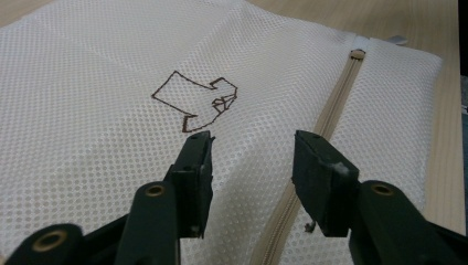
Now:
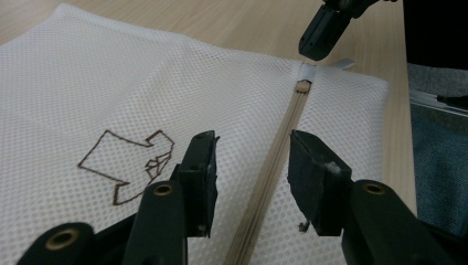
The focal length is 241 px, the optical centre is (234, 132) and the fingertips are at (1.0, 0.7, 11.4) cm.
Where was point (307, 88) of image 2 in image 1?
[362, 56]
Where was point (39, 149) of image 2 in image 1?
[115, 80]
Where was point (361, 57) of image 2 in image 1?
[413, 35]
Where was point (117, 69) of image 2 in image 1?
[181, 23]
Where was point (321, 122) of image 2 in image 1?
[375, 87]
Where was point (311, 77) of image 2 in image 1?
[365, 48]
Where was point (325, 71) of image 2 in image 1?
[378, 44]
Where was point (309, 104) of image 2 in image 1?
[363, 71]
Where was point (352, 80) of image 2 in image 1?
[406, 53]
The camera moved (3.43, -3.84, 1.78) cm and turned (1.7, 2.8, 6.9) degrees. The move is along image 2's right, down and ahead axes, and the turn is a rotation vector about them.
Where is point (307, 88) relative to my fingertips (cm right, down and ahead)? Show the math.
Same point in image 1: (362, 56)
Lens distortion: small
With the camera's turn undone = (362, 56) rotated by (-1.7, -2.8, -6.9) degrees = (337, 52)
Shift in y = 52 - 88 = -36 px
Pixels from centre = 52 - 132 = -80 px
Depth = (focal length × move down - pixels from centre × move ahead) / shift = (241 × (-3.84) - (-80) × 1.78) / (-36) = (-925.44 - (-142.4)) / (-36) = -783.04 / (-36) = 21.8 cm
Right of the camera = (x - centre x) × depth / focal length = (307 - 234) × 21.8 / 241 = 6.6 cm
Down from the camera = (y - centre y) × depth / focal length = (88 - 132) × 21.8 / 241 = -4.0 cm
Offset = (right, down, depth) - fingertips = (6.6, -4.0, 21.8) - (1.0, 0.7, 11.4) = (5.6, -4.7, 10.4) cm
Between the fingers? no
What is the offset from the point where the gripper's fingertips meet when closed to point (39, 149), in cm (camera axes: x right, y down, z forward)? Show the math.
Same point in image 1: (115, 80)
Lens distortion: small
With the camera's turn undone = (115, 80) rotated by (-1.7, -2.8, -6.9) degrees = (96, 102)
Shift in x = 96 - 39 = 57 px
Pixels from centre = 96 - 234 = -138 px
Depth = (focal length × move right - pixels from centre × move ahead) / shift = (241 × 3.43 - (-138) × 1.78) / 57 = (826.63 - (-245.64)) / 57 = 1072.27 / 57 = 18.8 cm
Right of the camera ≈ -15.4 cm
Down from the camera ≈ 1.3 cm
Offset = (right, down, depth) - fingertips = (-15.4, 1.3, 18.8) - (1.0, 0.7, 11.4) = (-16.4, 0.6, 7.4) cm
Between the fingers? no
